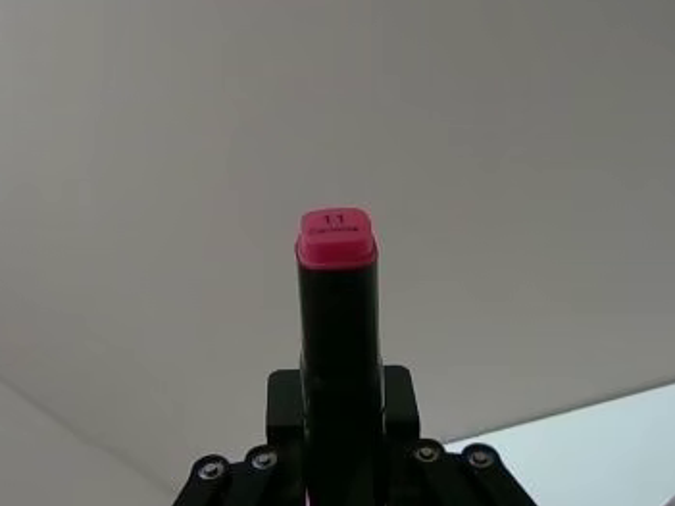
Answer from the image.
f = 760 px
Between pixel (37, 47) and pixel (510, 416), what's closest to the camera?

pixel (37, 47)

How far would I have to move to get from pixel (510, 416) to pixel (110, 118) in a straight line, in centimetres?

33

Tell me if pixel (537, 270) is farther away than pixel (437, 72). (Y/N)

Y

